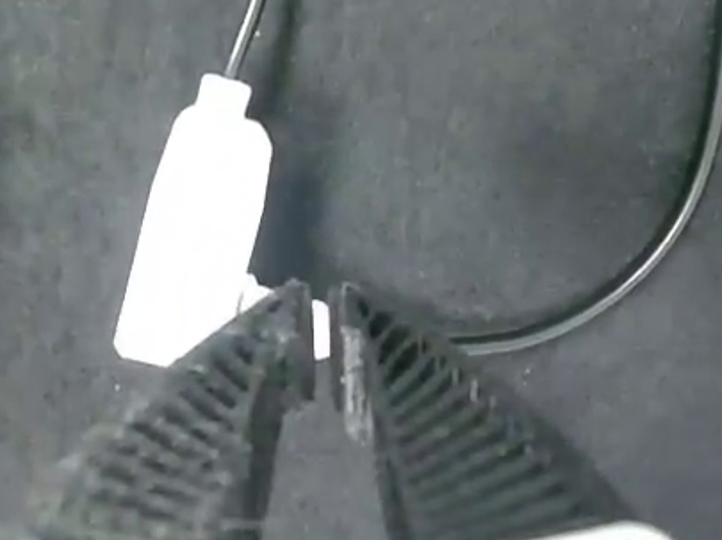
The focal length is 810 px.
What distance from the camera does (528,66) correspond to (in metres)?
0.171

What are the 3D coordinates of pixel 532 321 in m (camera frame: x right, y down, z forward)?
(0.040, 0.012, 0.188)

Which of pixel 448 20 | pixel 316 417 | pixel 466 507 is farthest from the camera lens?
pixel 316 417

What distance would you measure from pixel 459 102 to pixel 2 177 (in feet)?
0.327

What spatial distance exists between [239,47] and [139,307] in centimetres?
5.7

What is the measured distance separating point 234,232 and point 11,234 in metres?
0.060

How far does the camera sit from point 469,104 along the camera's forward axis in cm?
17.3

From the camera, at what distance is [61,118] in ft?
0.564

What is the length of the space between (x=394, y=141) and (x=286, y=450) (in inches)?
3.02

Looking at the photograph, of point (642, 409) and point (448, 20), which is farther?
point (642, 409)

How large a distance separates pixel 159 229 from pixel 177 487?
0.242ft

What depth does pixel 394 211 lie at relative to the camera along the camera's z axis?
17.9 centimetres

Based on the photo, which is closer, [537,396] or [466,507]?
[466,507]

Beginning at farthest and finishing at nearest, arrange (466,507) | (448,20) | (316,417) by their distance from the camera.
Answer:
(316,417) → (448,20) → (466,507)

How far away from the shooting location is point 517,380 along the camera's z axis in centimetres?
19.2

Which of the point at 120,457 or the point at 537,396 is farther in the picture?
the point at 537,396

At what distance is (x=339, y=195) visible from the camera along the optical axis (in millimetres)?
178

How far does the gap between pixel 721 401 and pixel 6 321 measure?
166 millimetres

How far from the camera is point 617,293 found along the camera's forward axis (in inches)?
7.23

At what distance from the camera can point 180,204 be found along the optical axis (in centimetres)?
15.2

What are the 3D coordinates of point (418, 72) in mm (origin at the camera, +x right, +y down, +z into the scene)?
(12, -42, 171)

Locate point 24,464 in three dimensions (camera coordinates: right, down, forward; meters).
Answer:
(-0.078, 0.045, 0.194)

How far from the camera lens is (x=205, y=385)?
0.106 metres
